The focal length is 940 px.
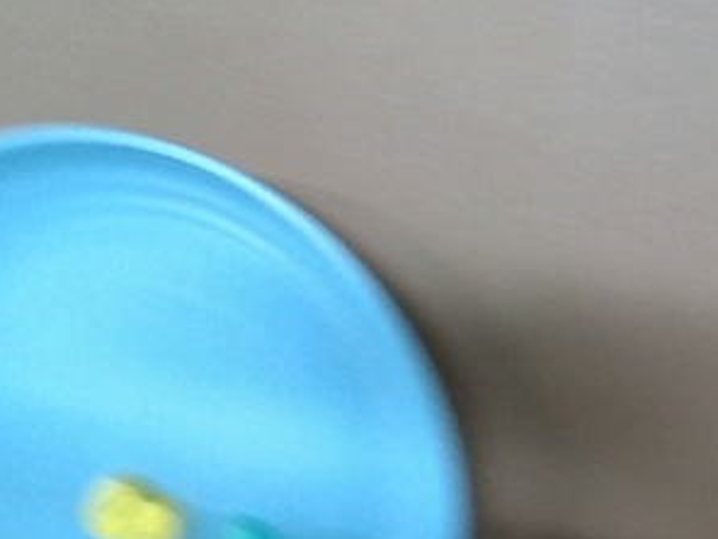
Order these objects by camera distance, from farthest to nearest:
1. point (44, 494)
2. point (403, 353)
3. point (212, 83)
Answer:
point (44, 494)
point (212, 83)
point (403, 353)

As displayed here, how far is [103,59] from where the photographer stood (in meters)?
0.266

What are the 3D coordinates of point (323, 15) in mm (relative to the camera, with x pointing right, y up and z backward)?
(-8, 65, -249)

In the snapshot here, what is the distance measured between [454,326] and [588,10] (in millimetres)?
87

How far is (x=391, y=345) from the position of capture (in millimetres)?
239

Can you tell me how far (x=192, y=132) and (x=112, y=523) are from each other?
0.111 meters

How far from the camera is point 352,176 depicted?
25.2cm

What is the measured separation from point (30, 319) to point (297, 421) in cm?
8.2

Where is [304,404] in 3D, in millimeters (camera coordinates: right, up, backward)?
(-14, -37, -256)

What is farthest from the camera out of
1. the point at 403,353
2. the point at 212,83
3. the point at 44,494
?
the point at 44,494

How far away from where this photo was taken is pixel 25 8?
27.0 cm

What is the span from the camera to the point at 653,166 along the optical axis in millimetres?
232

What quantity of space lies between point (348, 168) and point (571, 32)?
67 mm

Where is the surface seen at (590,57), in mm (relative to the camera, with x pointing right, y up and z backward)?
(58, 53, -233)

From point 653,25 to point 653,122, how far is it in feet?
0.077

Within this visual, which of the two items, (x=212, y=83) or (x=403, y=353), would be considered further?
(x=212, y=83)

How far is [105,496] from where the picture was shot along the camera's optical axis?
0.272m

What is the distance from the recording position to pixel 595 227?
0.779 feet

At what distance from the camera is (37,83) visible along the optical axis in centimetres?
27.2

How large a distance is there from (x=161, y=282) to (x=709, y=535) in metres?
0.163

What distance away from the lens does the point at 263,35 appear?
0.254m

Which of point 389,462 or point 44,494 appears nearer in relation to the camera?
point 389,462
